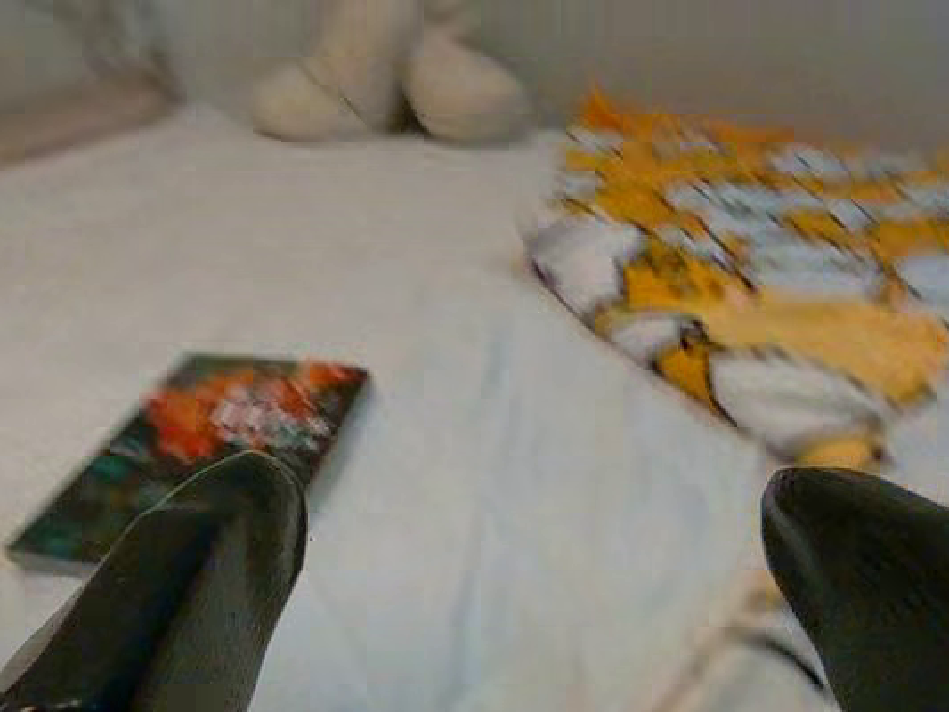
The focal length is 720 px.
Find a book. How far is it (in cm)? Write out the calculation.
Pixel: (218, 408)
Edge pixels: (54, 497), (365, 373)
Apparent size = √((365 - 54)² + (497 - 373)²) = 335 px
Actual size ≈ 19.7 cm
Distance from the camera = focal length · actual size / apparent size = 720 · 19.7 / 335 = 42.3 cm
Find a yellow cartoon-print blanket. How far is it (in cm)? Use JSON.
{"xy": [843, 298], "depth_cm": 60.9}
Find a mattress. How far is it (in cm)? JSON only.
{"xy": [535, 525], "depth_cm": 38.8}
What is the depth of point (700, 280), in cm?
59.8
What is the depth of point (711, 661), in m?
0.30
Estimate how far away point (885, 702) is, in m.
0.08
